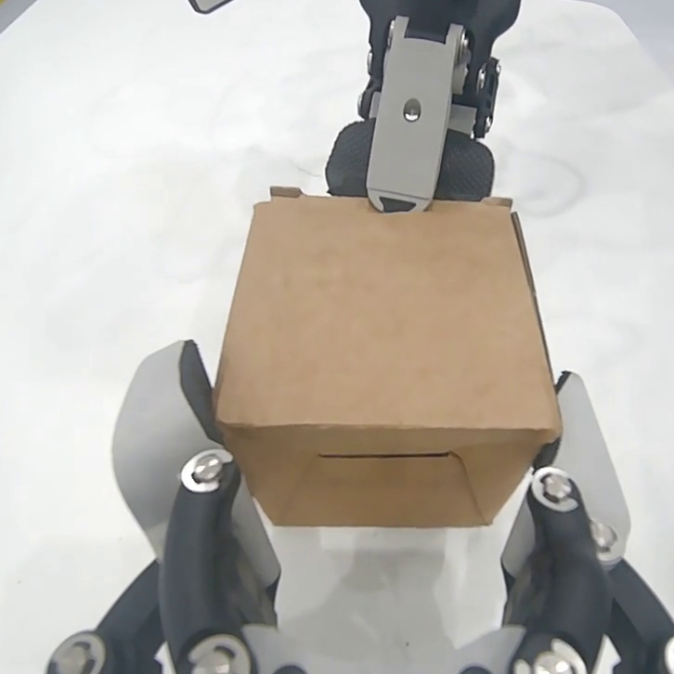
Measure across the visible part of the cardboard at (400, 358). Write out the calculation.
Actual size ≈ 7.7 cm
Opposite edges: (221, 356), (548, 360)
Apparent size = √((548 − 221)² + (360 − 356)²) = 327 px
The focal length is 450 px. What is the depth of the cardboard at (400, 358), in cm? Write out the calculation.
Depth = focal length × actual size / apparent size = 450 × 7.7 / 327 = 10.6 cm
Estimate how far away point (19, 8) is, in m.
1.824
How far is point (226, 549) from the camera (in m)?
0.077
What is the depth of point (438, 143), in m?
0.129
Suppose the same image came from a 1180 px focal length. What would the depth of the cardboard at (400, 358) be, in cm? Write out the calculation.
Depth = focal length × actual size / apparent size = 1180 × 7.7 / 327 = 27.8 cm
